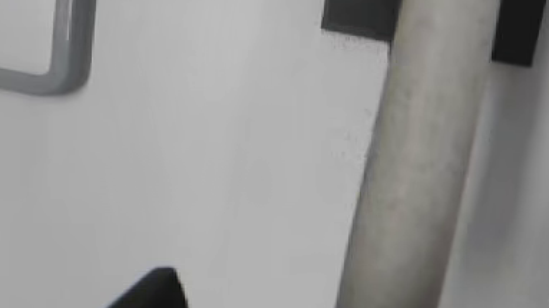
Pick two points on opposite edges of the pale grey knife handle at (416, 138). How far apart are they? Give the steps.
Actual span ≈ 1.8 cm
Opposite edges: (375, 129), (471, 150)
Apparent span = √((471 − 375)² + (150 − 129)²) = 98 px
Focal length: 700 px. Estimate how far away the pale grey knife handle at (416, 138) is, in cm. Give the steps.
Depth = focal length × actual span / apparent span = 700 × 1.8 / 98 = 12.9 cm
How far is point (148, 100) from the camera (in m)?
0.273
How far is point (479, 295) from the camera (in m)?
0.284
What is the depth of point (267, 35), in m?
0.265
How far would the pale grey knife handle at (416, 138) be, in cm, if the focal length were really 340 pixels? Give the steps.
Depth = focal length × actual span / apparent span = 340 × 1.8 / 98 = 6.2 cm
